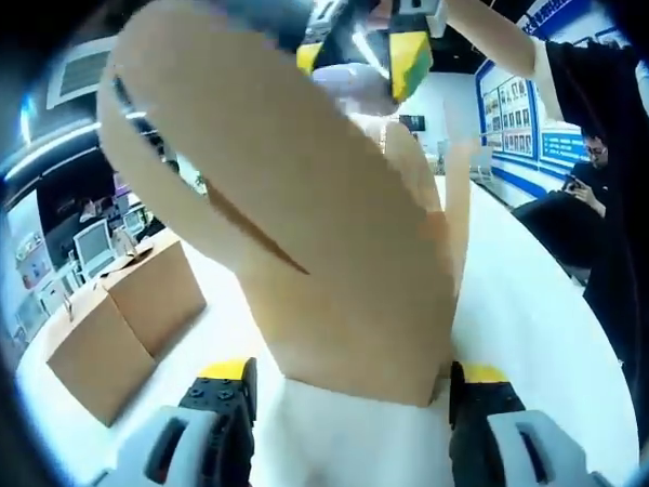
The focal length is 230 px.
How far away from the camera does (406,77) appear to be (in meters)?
0.089

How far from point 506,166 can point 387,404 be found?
3.562 meters

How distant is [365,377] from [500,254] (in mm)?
229

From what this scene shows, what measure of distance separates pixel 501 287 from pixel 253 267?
211 mm

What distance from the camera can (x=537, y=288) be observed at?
146 millimetres

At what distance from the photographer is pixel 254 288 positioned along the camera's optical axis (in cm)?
9.7

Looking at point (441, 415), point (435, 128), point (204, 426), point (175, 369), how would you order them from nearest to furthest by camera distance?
1. point (204, 426)
2. point (441, 415)
3. point (175, 369)
4. point (435, 128)

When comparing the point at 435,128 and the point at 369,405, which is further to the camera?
the point at 435,128

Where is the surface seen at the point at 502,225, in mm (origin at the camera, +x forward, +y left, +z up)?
(286, -283, 34)

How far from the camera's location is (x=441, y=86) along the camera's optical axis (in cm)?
312.2

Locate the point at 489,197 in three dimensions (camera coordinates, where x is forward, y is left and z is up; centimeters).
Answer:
(43.4, -38.8, 11.8)

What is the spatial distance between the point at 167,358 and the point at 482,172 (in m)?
3.962

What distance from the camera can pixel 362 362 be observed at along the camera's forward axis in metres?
0.093

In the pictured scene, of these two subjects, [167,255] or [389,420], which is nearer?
[389,420]

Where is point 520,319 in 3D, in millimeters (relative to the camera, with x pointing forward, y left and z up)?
(124, -155, -59)

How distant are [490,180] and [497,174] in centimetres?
16.2

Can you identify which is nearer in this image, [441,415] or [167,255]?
[441,415]

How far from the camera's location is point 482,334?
0.127 m

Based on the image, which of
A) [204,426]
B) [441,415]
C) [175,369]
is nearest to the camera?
[204,426]

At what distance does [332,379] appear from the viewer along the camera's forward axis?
0.111 metres

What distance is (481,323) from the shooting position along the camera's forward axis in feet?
0.449

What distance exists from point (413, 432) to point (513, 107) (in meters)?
3.316

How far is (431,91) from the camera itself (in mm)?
3266
